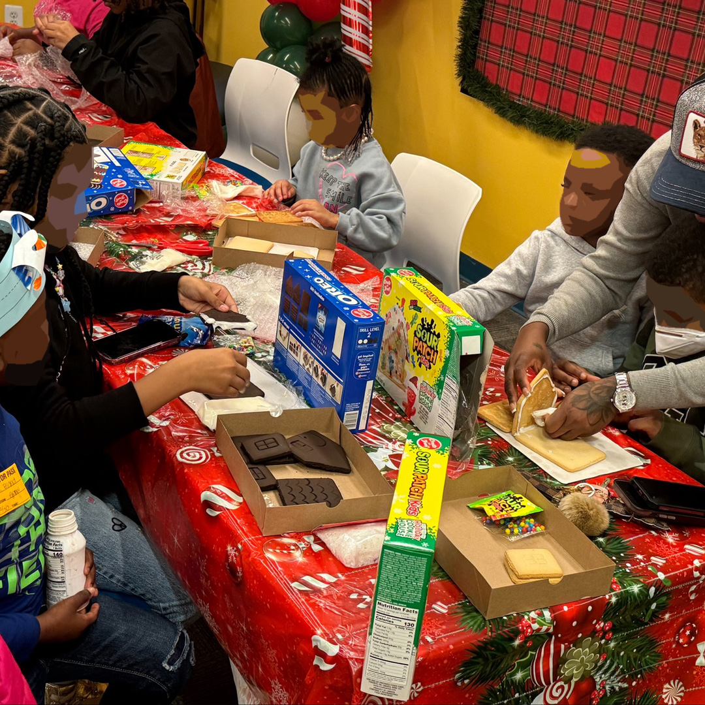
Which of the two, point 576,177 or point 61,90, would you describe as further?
point 61,90

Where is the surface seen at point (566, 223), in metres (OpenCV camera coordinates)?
(0.59, -0.36, 2.13)

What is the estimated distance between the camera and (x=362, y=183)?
8.91 ft

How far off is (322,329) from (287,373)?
0.21 meters

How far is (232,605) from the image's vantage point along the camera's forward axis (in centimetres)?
123

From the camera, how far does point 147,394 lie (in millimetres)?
1414

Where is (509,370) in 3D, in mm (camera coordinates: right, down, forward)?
(353, 40, 1731)

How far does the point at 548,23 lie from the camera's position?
392 cm

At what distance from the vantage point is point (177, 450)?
4.56 ft

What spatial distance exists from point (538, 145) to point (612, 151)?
207cm

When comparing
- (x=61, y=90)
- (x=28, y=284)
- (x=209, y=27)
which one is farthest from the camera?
(x=209, y=27)

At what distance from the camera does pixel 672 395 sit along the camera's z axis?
1602mm

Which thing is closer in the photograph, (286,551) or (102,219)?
(286,551)

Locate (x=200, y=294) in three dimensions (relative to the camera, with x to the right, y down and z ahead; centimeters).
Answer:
(-37, -14, 185)

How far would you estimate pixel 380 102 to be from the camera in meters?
5.10

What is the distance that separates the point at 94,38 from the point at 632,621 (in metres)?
3.42

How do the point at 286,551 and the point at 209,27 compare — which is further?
the point at 209,27

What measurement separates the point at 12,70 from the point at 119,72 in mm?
573

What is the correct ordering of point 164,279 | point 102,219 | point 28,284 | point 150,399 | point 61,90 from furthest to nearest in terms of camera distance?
point 61,90 > point 102,219 > point 164,279 > point 150,399 > point 28,284

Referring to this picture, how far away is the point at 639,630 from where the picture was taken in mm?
1230

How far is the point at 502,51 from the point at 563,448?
10.5 ft

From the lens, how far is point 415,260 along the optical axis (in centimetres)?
290

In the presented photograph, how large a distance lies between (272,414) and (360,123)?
158cm
